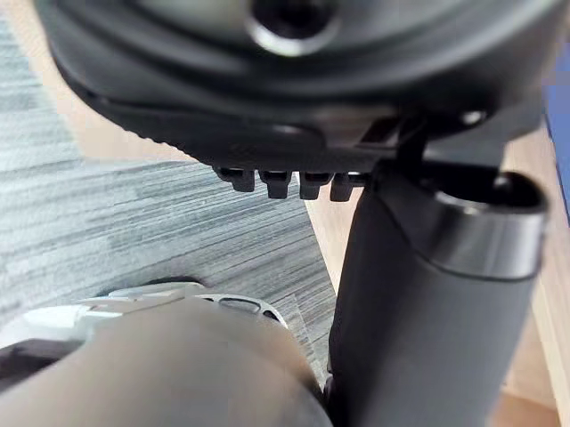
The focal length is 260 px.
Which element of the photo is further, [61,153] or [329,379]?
[61,153]

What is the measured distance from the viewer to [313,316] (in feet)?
2.25

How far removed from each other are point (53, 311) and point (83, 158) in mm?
472

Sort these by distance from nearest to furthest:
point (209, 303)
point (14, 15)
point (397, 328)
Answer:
point (397, 328) < point (209, 303) < point (14, 15)

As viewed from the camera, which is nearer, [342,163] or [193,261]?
[342,163]

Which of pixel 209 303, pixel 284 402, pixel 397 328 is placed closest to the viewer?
pixel 397 328

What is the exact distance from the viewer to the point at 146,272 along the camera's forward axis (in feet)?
1.75

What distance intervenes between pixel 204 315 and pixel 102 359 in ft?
0.11

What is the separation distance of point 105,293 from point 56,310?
0.43 m

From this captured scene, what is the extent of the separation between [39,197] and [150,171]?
0.602 ft

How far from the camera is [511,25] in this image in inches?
1.31

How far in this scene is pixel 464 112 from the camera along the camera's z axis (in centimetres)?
4.4

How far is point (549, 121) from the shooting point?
319 millimetres

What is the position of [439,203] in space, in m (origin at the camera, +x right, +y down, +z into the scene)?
(0.022, -0.004, 0.041)

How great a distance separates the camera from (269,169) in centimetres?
7.9

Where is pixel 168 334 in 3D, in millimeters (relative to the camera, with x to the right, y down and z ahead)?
(-42, 35, 89)

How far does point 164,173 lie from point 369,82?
0.59 meters

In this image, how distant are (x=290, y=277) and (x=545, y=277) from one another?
18.78 inches

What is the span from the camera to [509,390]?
73.0cm

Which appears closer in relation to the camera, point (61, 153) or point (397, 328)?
point (397, 328)

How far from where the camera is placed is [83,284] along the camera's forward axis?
0.49m

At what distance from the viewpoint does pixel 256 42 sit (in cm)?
3.8

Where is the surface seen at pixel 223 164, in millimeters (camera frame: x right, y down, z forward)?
(-20, -18, 75)
